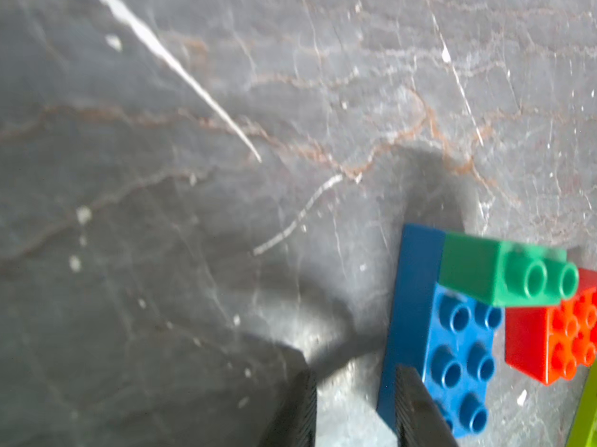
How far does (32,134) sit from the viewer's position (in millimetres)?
73

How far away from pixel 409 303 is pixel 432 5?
0.316ft

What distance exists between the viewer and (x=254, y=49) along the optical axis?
8.4cm

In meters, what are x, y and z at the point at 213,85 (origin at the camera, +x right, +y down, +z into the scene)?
(-0.020, -0.032, 0.082)

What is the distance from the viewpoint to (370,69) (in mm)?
96

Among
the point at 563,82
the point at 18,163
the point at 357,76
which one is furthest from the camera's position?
the point at 563,82

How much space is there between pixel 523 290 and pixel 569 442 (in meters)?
0.163

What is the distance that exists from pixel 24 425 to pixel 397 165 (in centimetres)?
10.8

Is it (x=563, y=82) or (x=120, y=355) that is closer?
(x=120, y=355)

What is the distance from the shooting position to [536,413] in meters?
0.148

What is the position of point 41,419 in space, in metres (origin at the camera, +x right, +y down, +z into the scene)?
(-0.052, 0.038, 0.079)

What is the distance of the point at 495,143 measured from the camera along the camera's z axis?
0.390 feet

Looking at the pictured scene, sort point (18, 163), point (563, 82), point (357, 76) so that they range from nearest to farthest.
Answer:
point (18, 163), point (357, 76), point (563, 82)

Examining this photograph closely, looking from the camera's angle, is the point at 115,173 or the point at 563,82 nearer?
the point at 115,173

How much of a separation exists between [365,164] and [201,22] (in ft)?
0.181

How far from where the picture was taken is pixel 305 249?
9.5 centimetres

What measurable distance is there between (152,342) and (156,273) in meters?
0.016

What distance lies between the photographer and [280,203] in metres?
0.091

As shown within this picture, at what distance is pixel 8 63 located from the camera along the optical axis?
2.76 inches

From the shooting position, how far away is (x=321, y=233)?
9.6 centimetres

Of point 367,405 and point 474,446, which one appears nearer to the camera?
point 367,405

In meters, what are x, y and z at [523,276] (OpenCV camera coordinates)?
(0.059, 0.013, 0.075)

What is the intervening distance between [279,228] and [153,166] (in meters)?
0.033
